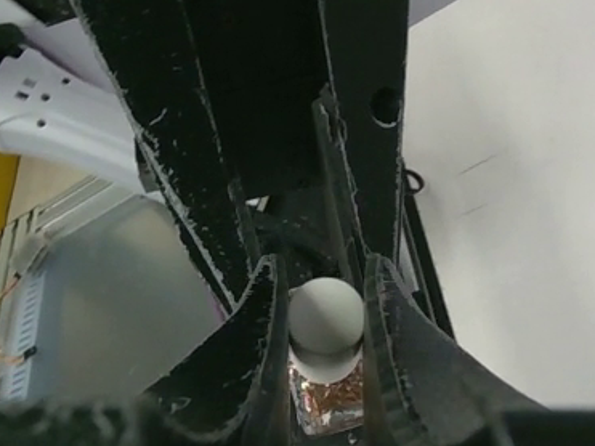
Which sits closer to the camera, the point at (180, 0) or the point at (55, 68), in this frame? Reply in plain English.
Answer:
the point at (180, 0)
how far apart the point at (55, 68) and the point at (214, 315)
Reply in plain English.
Answer:
approx 28.4 cm
I want to know how far the point at (425, 310) is from the camera. Reply in plain English.
Answer:
52.8 cm, roughly.
Distance of the point at (214, 315) from the lens? Reply in plain English.
Answer:
It's about 66.0 cm away.
Is the point at (87, 111) nearer to the camera than the point at (268, 23), or the other way round? Reply in plain English.
Answer:
The point at (268, 23) is in front.
distance from camera to the point at (206, 268)? Reply in plain English.
Answer:
Roughly 17.5 cm.
Please determine how far apart the point at (180, 0) and the point at (268, 23) are. Reply in plain English.
Answer:
Somewhere around 2.8 cm.
